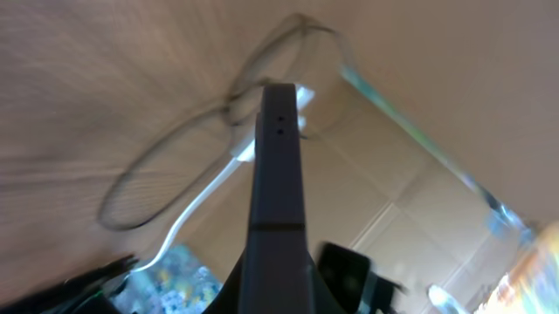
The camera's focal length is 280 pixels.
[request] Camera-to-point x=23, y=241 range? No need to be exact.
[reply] 25 centimetres
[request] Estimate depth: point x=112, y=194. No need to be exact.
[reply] 32 centimetres
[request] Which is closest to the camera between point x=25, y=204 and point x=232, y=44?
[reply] Point x=25, y=204
